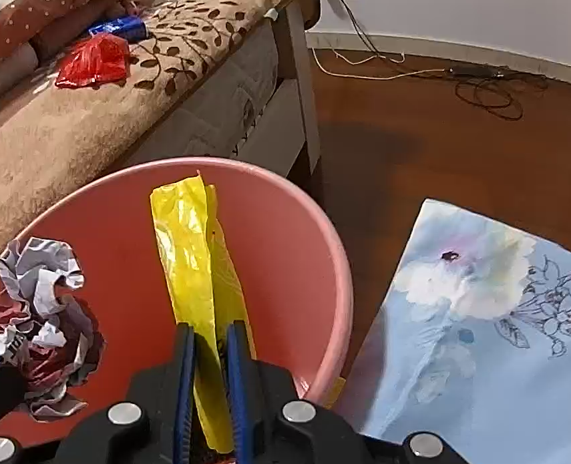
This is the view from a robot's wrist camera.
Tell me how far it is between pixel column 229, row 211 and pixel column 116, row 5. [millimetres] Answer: My estimate is 592 mm.
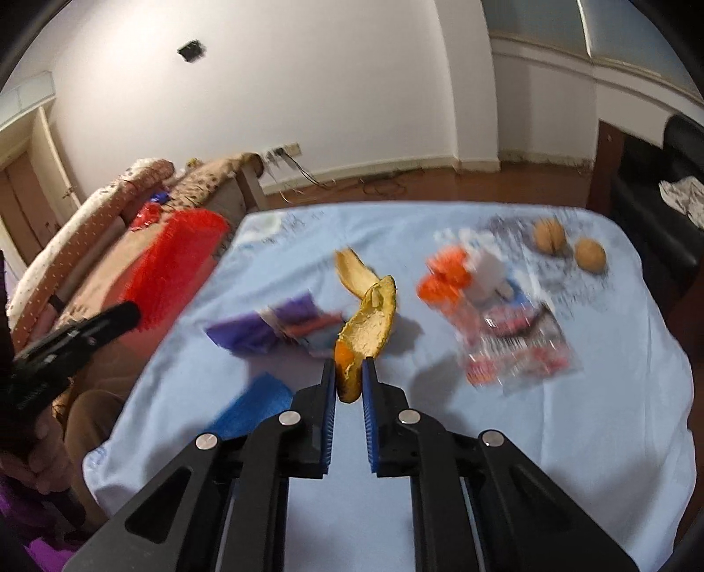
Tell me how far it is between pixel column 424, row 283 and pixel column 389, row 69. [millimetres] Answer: My estimate is 1609 mm.
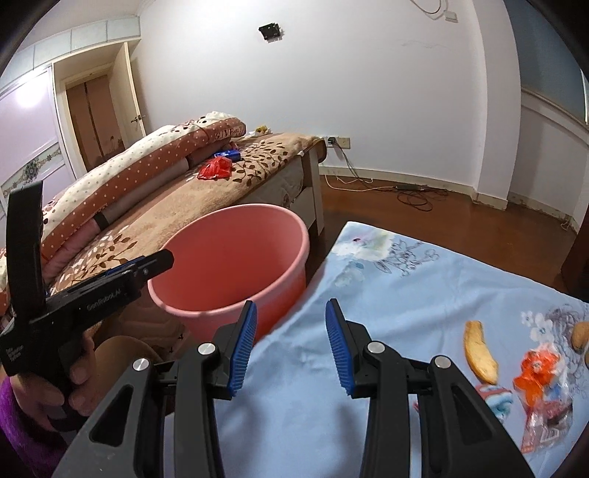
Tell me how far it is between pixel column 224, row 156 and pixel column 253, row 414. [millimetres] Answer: My estimate is 615 mm.
